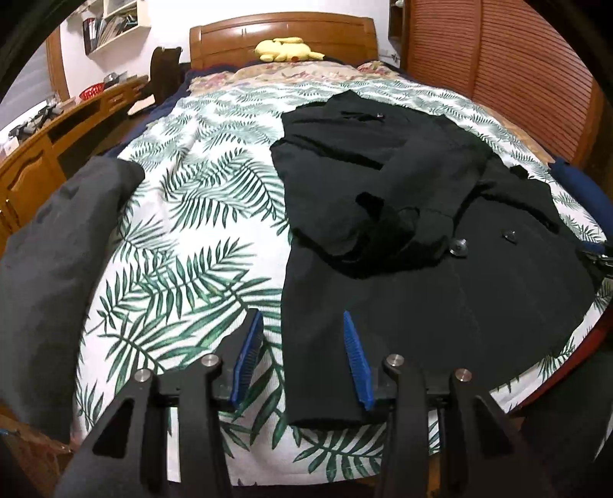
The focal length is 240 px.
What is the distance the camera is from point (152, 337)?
5.15 inches

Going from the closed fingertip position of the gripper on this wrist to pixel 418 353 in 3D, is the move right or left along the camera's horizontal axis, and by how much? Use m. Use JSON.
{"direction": "right", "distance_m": 0.071}

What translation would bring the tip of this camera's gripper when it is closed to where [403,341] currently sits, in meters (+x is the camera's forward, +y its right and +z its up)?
(0.000, 0.062, -0.019)

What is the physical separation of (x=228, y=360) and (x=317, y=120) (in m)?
0.41

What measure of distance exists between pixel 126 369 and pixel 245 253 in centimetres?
13.5

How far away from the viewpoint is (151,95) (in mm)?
1071

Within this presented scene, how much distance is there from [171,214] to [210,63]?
174.6 centimetres

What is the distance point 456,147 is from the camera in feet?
0.89

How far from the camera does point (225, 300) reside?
0.506ft

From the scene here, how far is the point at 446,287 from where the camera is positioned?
0.15 meters

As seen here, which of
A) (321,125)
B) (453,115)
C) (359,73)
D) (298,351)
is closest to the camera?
(298,351)

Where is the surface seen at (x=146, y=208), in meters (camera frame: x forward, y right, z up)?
(0.243, -0.197, 0.058)

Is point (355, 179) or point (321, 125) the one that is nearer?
point (355, 179)

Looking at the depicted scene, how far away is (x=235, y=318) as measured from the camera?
0.14 meters

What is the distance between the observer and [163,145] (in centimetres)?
43.1

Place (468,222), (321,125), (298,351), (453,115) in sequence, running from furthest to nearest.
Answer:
(453,115) > (321,125) > (468,222) > (298,351)

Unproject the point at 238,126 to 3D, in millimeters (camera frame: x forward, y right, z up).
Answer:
(439, -142, 276)

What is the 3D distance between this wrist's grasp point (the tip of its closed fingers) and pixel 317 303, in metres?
0.02

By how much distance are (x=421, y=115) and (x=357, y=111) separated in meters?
0.18

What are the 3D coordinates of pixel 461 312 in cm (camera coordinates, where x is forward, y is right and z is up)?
(14.0, 11.4, -4.2)

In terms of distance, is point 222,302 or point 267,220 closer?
point 222,302

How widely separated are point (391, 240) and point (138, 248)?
0.24m

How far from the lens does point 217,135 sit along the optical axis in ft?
1.32

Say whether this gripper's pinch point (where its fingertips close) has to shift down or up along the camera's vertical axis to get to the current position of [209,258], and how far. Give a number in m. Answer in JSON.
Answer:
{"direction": "up", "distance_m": 0.031}

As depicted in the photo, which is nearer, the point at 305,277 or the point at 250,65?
the point at 305,277

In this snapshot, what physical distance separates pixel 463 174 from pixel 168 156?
1.474 ft

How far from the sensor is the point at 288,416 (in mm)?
91
